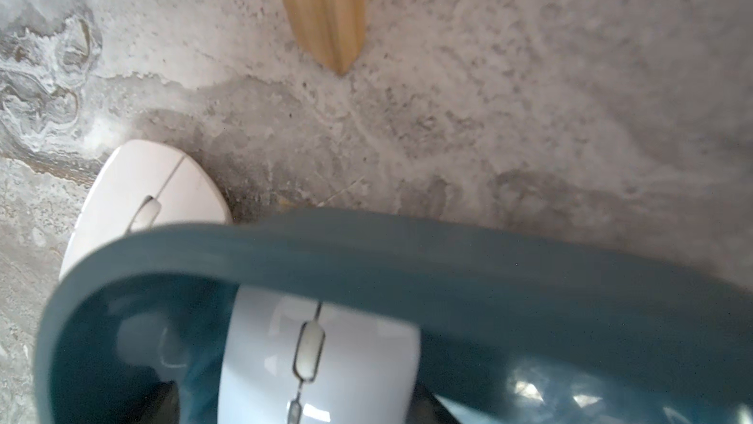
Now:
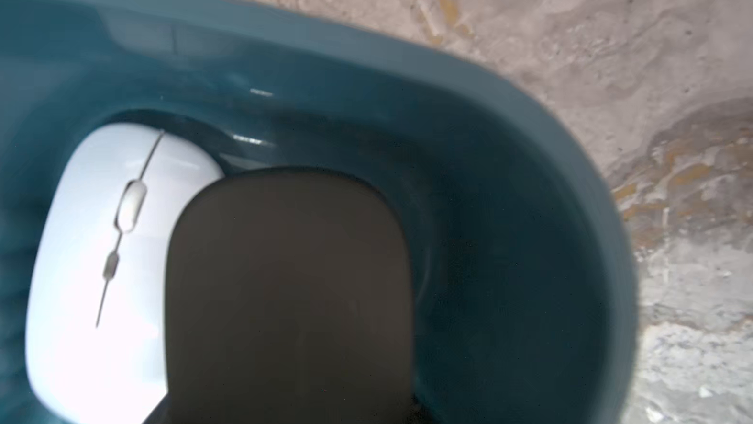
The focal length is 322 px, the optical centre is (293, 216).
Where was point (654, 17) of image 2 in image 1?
out of view
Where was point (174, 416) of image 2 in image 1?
on the gripper
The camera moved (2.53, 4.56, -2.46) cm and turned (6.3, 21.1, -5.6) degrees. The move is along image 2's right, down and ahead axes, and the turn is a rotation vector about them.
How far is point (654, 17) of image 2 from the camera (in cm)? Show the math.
Same point in image 1: out of view, so can't triangulate
Depth ≈ 10.7 cm
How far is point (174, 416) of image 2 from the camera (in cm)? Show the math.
Same point in image 1: it moves with the camera, so can't triangulate
Depth ≈ 7.0 cm
